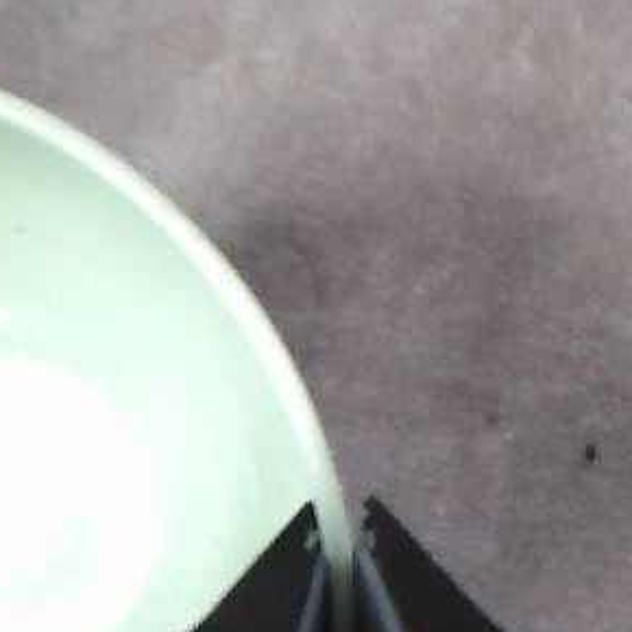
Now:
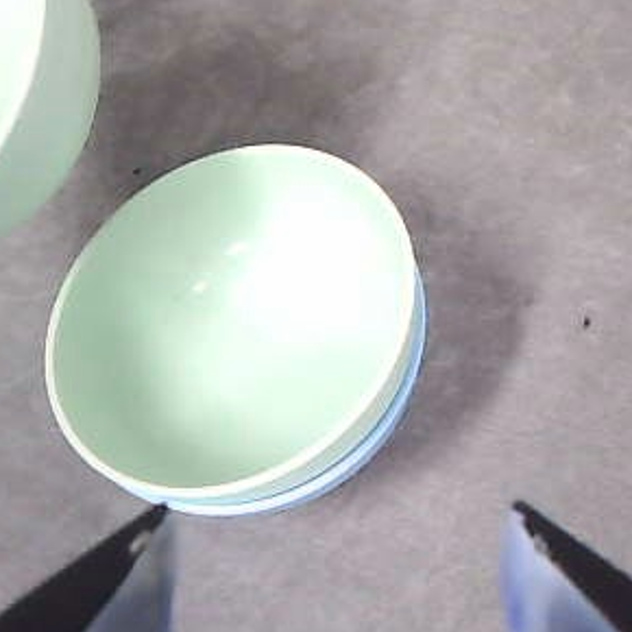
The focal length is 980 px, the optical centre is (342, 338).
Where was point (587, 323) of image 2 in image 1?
[591, 456]
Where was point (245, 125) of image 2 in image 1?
hidden
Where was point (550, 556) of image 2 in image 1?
on the gripper
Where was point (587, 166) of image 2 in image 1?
[567, 178]
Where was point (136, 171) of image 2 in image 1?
out of view
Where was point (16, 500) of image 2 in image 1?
out of view
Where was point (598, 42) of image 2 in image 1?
out of view
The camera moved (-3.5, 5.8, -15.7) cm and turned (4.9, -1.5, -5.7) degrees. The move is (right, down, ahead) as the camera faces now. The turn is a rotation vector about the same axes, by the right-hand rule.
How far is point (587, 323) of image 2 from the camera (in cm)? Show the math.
In image 1: (591, 456)
Lens distortion: small
Without the rotation = (591, 456) rotated by (-4.9, 1.5, 5.7) degrees = (605, 569)
Disparity in y = 569 − 323 = 246 px
Pixels from centre = 569 − 338 = 231 px
Depth = (focal length × move down − pixels from centre × move ahead) ÷ disparity = (980 × 5.8 − 231 × (-15.7)) ÷ 246 = (5684 − (-3626.7)) ÷ 246 = 9310.7 ÷ 246 = 37.8 cm
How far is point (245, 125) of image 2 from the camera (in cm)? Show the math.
In image 1: hidden, so can't triangulate
Depth ≈ 45.5 cm
